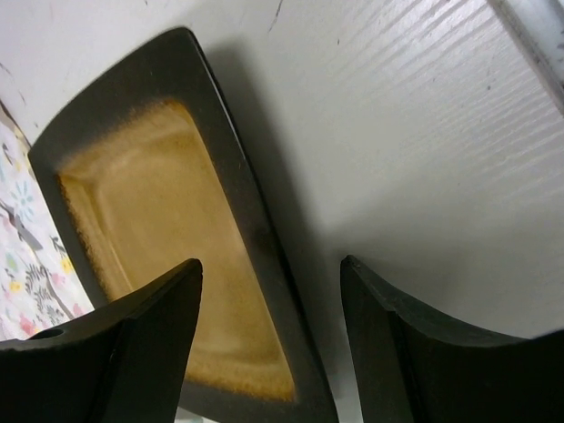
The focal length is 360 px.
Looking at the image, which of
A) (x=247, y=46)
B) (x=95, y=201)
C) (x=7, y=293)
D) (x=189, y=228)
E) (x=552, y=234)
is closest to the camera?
(x=552, y=234)

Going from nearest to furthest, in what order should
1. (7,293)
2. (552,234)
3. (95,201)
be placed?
(552,234), (95,201), (7,293)

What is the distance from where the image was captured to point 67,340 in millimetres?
66

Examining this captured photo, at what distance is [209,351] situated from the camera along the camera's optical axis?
0.721 feet

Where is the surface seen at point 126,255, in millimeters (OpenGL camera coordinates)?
(-105, -30, -243)

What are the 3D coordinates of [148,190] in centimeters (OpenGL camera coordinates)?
(-7.4, 1.2, -19.9)

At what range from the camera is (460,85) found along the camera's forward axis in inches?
4.11

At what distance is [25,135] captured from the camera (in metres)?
0.289

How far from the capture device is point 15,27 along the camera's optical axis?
0.240 meters

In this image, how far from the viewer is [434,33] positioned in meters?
0.104

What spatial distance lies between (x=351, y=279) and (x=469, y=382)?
0.071 metres

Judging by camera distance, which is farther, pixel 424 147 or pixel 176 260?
pixel 176 260

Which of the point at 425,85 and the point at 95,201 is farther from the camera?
the point at 95,201

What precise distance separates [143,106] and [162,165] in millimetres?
34

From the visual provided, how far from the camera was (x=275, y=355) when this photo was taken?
0.181 metres

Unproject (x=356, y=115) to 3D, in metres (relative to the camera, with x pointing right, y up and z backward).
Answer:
(0.026, 0.034, -0.125)

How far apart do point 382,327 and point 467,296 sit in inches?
2.28

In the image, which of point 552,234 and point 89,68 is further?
point 89,68

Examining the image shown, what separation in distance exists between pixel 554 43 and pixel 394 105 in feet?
0.141

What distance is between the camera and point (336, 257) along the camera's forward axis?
152mm

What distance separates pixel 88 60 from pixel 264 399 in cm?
21.0

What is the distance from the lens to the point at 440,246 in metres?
0.125
